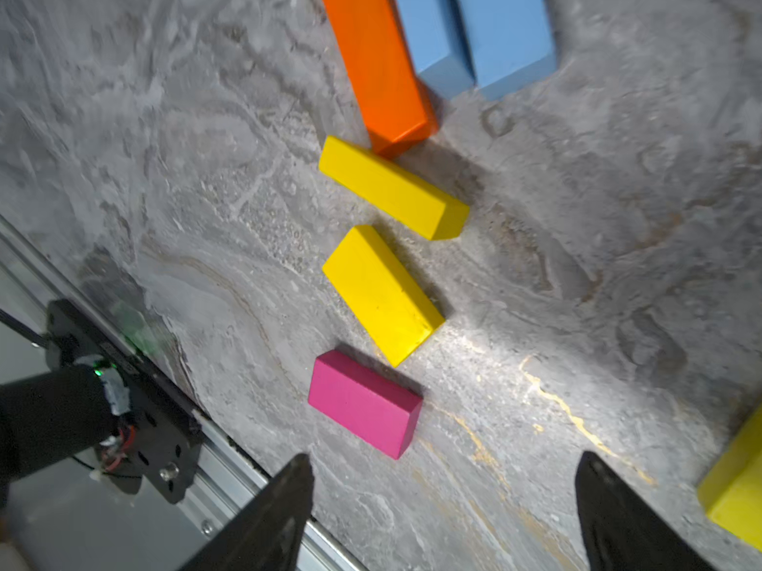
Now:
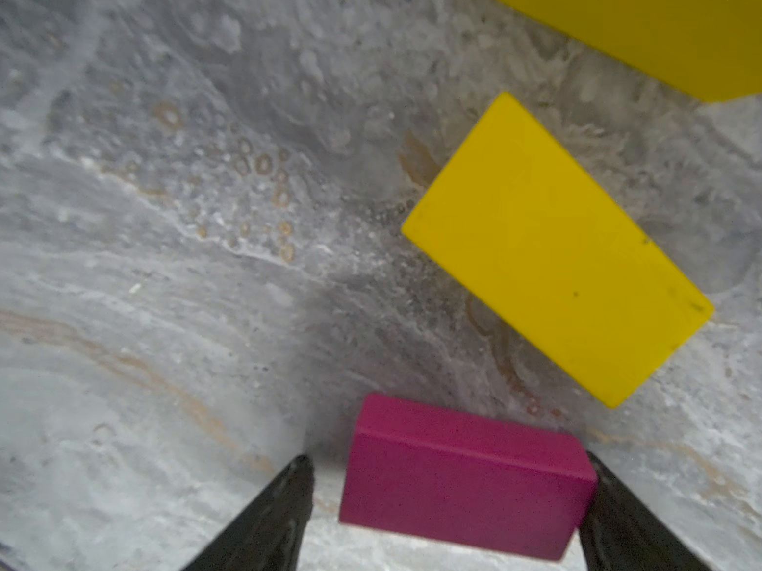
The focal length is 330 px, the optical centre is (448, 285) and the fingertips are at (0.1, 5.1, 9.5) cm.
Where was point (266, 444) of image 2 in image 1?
[280, 353]
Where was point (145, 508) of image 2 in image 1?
[236, 369]
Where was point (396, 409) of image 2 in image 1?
[328, 351]
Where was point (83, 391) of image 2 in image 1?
[228, 309]
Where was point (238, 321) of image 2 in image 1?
[280, 293]
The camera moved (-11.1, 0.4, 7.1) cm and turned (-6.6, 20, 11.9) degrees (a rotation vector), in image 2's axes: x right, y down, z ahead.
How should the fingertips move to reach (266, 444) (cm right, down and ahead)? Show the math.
Same point in image 1: (280, 353)
Lens distortion: small
Corrected for the turn = (280, 353) rotated by (6.6, -20, -11.9) degrees = (125, 383)
Parallax in x = 125 - 266 = -141 px
Pixels from centre = 125 - 448 = -323 px
Depth = (focal length × move right - pixels from centre × move ahead) / parallax = (330 × (-11.1) - (-323) × 7.1) / (-141) = (-3663 - (-2293.3)) / (-141) = -1369.7 / (-141) = 9.7 cm
Right of the camera ≈ -5.4 cm
Down from the camera ≈ 4.4 cm
Offset = (right, down, depth) - fingertips = (-5.4, 4.4, 9.7) - (0.1, 5.1, 9.5) = (-5.5, -0.7, 0.2) cm
Between the fingers? no
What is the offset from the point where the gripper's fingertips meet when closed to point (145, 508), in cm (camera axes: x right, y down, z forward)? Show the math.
Same point in image 1: (236, 369)
Lens distortion: small
Corrected for the turn = (236, 369) rotated by (6.6, -20, -11.9) degrees = (60, 421)
Parallax in y = 421 - 508 = -87 px
Pixels from centre = 421 - 285 = 136 px
Depth = (focal length × move down - pixels from centre × move ahead) / parallax = (330 × 0.4 - 136 × 7.1) / (-87) = (132 - 965.6) / (-87) = -833.6 / (-87) = 9.6 cm
Right of the camera ≈ -8.8 cm
Down from the camera ≈ 6.1 cm
Offset = (right, down, depth) - fingertips = (-8.8, 6.1, 9.6) - (0.1, 5.1, 9.5) = (-8.9, 1.0, 0.1) cm
Between the fingers? no
